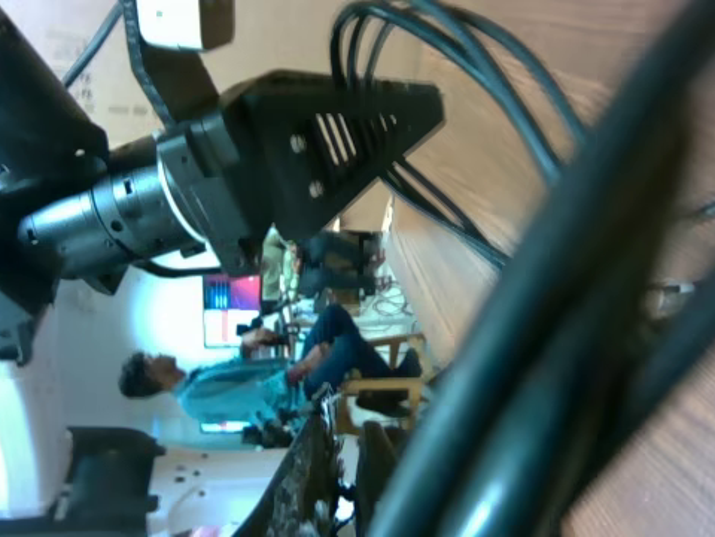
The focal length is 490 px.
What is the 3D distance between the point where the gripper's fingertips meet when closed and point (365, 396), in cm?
216.3

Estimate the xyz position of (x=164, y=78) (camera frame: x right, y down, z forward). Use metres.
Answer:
(-0.076, -0.075, 0.189)

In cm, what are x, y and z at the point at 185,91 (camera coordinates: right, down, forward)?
(-7.1, -7.3, 19.8)

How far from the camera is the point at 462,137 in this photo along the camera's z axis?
26.08 inches

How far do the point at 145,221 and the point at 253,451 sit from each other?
0.29 m

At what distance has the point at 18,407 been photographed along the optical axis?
0.30 m

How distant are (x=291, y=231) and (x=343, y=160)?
0.04 meters

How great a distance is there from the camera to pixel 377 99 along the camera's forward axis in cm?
20.0

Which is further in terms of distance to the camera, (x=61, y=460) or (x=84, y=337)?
(x=84, y=337)

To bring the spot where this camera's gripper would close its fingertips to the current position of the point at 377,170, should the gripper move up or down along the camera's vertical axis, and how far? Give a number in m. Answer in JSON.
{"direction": "up", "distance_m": 0.077}

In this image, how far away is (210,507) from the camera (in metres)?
0.40

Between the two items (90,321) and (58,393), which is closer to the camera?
(58,393)

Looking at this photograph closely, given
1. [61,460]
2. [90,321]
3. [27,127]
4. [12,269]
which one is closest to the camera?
[27,127]

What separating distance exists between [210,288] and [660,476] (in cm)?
307.0

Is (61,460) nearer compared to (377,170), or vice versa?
(377,170)

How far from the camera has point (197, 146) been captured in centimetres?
17.9

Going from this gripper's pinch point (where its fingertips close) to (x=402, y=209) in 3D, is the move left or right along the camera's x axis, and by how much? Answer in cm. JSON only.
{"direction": "right", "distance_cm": 8.5}

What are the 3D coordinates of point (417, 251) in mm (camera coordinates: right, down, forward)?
(102, -29, 818)

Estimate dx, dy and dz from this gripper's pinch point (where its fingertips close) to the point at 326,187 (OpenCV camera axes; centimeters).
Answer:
(-1.3, -7.0, 11.6)

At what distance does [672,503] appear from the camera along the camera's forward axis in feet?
1.08

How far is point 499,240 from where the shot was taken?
1.843ft

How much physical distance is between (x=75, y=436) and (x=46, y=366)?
13.5 centimetres

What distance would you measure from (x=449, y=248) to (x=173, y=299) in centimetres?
289.1

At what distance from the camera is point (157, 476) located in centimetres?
40.5

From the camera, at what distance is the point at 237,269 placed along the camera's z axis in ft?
0.65

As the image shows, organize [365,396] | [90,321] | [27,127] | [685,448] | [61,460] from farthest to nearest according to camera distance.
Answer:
[90,321] > [365,396] > [61,460] > [685,448] > [27,127]

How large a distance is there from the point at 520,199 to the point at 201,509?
42.8cm
